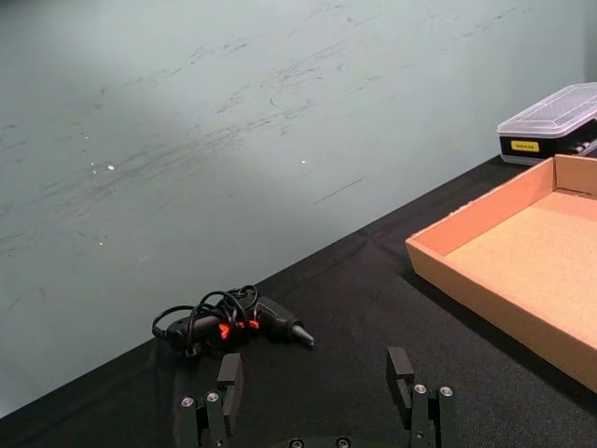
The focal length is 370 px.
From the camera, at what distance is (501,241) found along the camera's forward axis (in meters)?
0.357

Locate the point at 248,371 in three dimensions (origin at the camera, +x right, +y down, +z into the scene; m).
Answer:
(-0.046, 0.137, 0.328)

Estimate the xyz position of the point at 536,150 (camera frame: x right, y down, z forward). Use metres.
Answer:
(0.293, -0.084, 0.451)

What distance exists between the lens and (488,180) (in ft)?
1.563

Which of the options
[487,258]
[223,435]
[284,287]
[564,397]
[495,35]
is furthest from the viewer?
[495,35]

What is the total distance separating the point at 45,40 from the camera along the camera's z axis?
54.4cm

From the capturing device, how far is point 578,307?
0.261 m

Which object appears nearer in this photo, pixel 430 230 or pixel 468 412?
pixel 468 412

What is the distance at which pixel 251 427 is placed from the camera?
0.904 feet

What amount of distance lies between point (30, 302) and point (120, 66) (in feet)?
1.439

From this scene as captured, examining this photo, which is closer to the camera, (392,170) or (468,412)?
(468,412)

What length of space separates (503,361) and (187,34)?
24.47 inches

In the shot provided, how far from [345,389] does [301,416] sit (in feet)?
0.124

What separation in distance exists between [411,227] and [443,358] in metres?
0.199

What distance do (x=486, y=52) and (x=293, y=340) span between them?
755 millimetres

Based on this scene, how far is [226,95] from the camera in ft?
2.112

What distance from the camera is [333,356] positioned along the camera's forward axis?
0.310 metres

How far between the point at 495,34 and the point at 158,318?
84.3cm

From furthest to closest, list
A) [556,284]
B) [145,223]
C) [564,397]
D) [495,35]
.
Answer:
1. [495,35]
2. [145,223]
3. [556,284]
4. [564,397]

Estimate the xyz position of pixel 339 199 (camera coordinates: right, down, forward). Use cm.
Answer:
(8.2, -4.0, 77.2)

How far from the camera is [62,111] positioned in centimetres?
57.7

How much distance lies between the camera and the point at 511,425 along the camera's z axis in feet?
0.697

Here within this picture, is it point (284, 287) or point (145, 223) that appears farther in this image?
point (145, 223)
